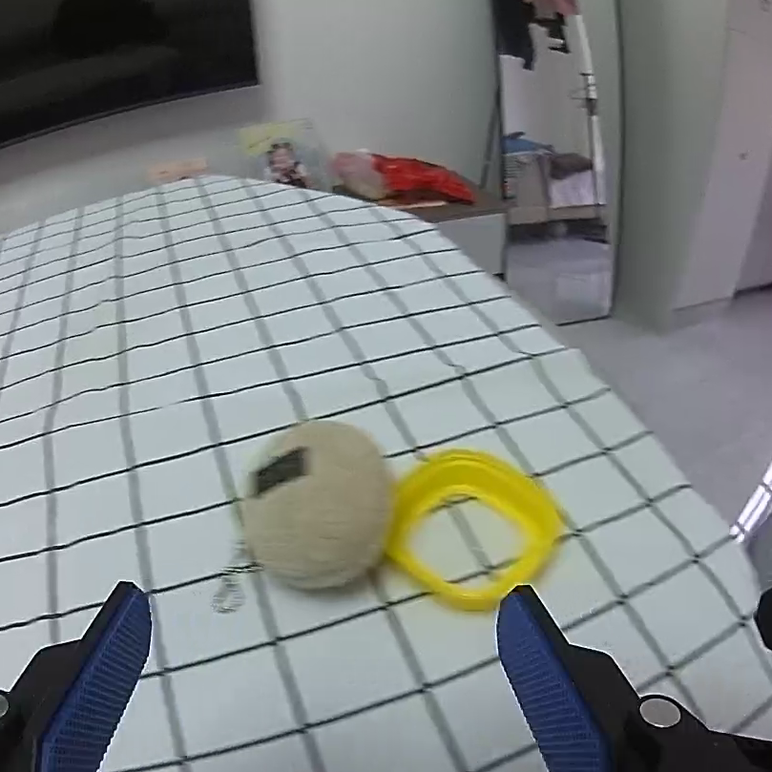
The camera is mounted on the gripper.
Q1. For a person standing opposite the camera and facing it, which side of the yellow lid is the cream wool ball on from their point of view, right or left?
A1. right

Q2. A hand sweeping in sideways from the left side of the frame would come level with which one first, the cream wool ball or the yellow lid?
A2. the cream wool ball

